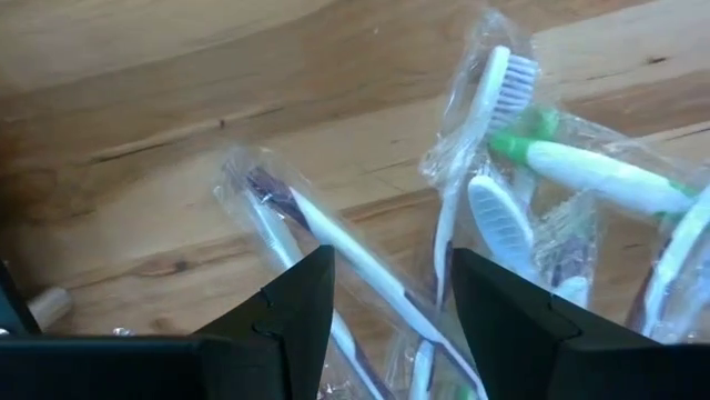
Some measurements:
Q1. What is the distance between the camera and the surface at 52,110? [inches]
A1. 4.8 inches

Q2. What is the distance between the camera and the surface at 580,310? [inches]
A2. 2.6 inches

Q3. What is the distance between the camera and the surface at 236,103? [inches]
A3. 4.9 inches

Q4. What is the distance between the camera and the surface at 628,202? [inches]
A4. 4.8 inches

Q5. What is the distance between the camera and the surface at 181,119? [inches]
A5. 4.9 inches

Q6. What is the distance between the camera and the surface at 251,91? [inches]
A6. 4.9 inches

